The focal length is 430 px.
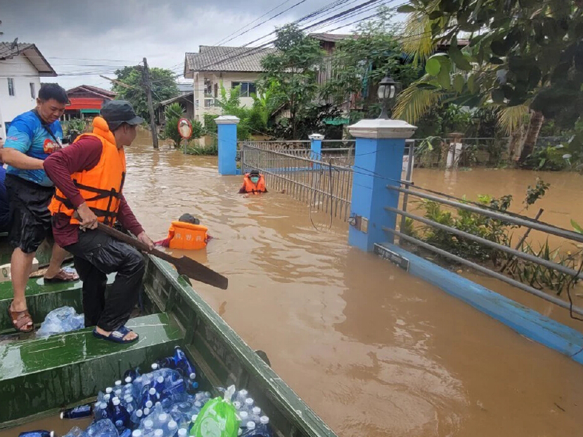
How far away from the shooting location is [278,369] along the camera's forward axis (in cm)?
339

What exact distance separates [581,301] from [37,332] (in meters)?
5.38

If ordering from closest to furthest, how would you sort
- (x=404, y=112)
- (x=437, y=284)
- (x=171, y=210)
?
(x=437, y=284) → (x=171, y=210) → (x=404, y=112)

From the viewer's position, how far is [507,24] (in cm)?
182

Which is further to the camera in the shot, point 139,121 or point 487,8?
point 139,121

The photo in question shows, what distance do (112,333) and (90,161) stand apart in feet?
3.37

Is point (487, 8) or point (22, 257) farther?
point (22, 257)

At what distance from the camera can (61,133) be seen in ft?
10.6

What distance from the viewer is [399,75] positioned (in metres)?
14.5

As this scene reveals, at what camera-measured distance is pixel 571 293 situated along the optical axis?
17.0ft

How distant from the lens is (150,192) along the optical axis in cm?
1019

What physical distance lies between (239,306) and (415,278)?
2091mm

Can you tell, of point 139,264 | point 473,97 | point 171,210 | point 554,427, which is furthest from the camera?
point 171,210

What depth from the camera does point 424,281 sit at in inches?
201

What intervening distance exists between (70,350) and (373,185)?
4.22m

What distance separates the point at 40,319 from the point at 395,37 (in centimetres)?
1422

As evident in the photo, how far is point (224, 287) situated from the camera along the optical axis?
2744 mm

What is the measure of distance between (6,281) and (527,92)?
3611 mm

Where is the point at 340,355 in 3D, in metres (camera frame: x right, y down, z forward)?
(0.38, 1.13, 3.64)

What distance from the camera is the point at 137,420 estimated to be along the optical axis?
1.98 metres

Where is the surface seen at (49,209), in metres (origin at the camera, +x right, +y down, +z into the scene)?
(-1.73, -0.06, 2.86)

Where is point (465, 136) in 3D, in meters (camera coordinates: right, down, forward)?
(6.03, -2.90, 16.24)
